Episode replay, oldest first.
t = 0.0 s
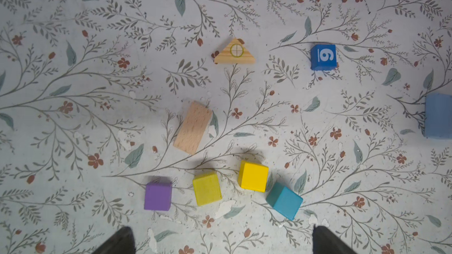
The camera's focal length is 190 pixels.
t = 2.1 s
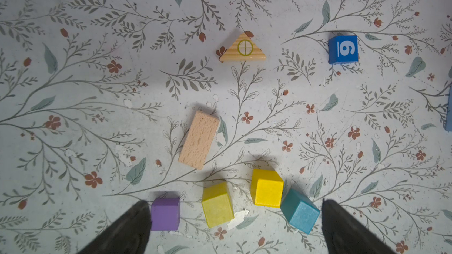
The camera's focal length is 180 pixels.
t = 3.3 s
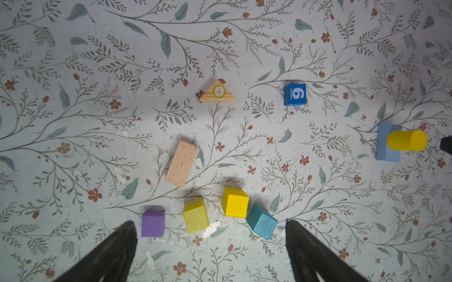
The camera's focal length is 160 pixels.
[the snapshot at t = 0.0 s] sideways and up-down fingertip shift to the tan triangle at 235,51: 2 centimetres to the right and 6 centimetres up
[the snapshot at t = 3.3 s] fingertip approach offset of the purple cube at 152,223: 9 centimetres
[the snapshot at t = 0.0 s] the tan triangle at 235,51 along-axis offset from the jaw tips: 21 centimetres
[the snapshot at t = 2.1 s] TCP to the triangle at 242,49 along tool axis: 16 centimetres
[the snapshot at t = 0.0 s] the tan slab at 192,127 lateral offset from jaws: 4 centimetres to the left
